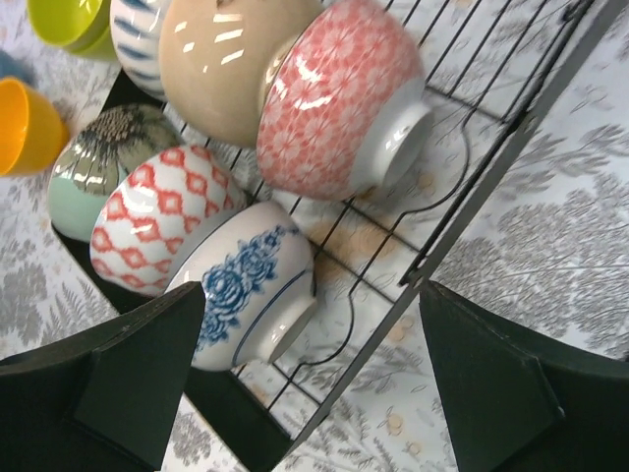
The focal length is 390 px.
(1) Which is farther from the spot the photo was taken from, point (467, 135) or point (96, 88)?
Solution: point (96, 88)
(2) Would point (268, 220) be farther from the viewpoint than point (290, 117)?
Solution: yes
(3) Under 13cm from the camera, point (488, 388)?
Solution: yes
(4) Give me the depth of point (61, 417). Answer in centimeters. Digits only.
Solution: 6.5
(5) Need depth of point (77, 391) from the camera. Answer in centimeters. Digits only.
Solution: 7.0
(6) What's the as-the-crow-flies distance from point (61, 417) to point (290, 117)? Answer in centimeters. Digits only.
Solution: 14.5
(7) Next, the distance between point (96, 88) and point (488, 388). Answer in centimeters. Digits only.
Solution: 50.7
